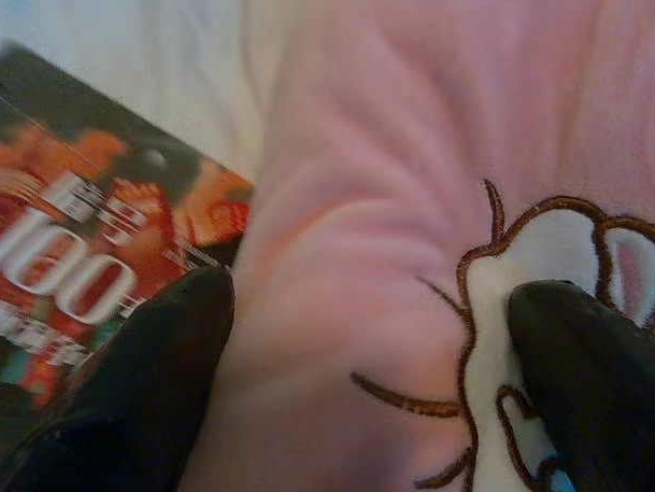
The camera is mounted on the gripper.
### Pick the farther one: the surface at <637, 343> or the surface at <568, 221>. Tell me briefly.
the surface at <568, 221>

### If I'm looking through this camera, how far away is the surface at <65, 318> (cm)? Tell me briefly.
14.1 centimetres.

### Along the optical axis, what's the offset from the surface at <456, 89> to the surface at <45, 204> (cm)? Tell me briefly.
By about 5.9 centimetres.

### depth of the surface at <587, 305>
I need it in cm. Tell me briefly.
7.0 centimetres, roughly.

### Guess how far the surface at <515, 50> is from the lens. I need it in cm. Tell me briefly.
Somewhere near 9.6 centimetres.

